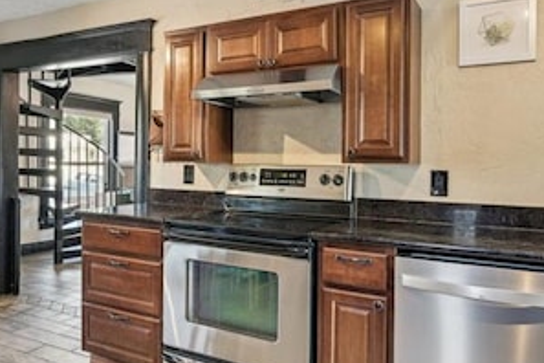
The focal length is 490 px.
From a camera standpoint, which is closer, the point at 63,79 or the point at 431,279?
the point at 431,279

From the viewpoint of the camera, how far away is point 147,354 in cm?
270

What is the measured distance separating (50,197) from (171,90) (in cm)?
358

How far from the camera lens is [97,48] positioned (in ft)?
12.3

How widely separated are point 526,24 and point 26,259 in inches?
221

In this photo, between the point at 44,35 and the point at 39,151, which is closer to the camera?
the point at 44,35

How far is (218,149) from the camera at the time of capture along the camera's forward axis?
3086mm

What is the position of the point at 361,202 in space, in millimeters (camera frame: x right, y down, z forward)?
(485, 112, 2805)

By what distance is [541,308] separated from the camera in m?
1.81

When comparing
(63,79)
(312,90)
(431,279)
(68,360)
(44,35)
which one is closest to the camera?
(431,279)

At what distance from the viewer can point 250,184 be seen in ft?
9.70

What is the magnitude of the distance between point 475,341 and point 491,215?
826 millimetres

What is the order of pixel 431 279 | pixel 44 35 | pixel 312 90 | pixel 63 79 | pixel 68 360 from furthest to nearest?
pixel 63 79 > pixel 44 35 > pixel 68 360 > pixel 312 90 > pixel 431 279

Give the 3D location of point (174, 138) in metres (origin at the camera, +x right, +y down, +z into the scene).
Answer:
(-0.63, -0.28, 3.07)

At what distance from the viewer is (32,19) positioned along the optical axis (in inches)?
161

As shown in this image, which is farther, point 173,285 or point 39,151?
point 39,151

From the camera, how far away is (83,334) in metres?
2.92

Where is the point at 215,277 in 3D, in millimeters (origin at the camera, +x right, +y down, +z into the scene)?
(-293, 475, 2459)

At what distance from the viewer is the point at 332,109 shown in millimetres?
2901

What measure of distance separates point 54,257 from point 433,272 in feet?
16.3

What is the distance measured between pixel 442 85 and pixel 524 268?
1134 mm

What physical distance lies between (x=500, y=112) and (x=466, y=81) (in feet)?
0.75

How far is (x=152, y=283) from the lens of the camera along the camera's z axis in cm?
267
